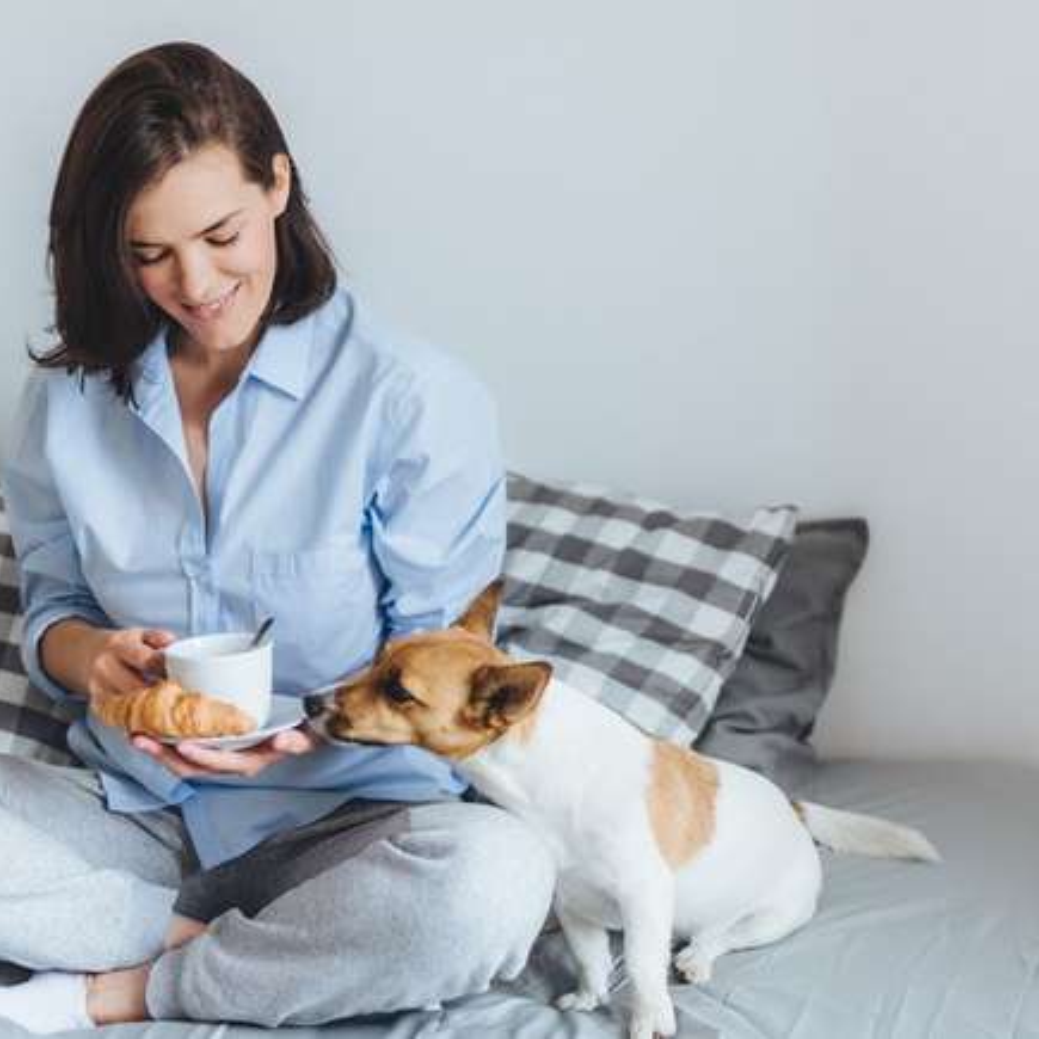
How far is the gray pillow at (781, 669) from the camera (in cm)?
224.0
